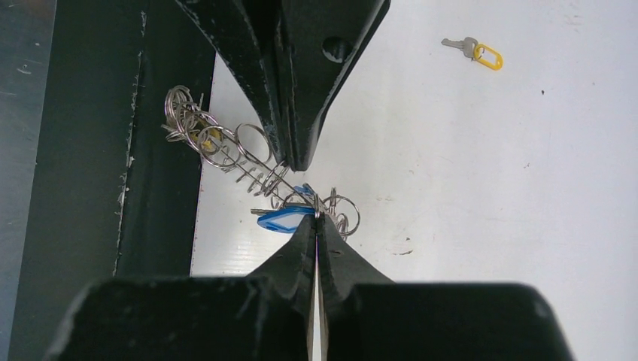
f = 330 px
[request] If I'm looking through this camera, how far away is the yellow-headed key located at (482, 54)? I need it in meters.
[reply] 0.398 m from the camera.
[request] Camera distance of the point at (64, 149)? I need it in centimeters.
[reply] I'd estimate 27.0 cm.
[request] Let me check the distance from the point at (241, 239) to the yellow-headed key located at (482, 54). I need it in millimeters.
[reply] Somewhere around 360 mm.
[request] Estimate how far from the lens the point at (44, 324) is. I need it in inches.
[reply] 10.6 in from the camera.
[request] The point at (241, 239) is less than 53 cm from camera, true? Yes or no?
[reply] yes
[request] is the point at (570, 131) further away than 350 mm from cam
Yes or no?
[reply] yes
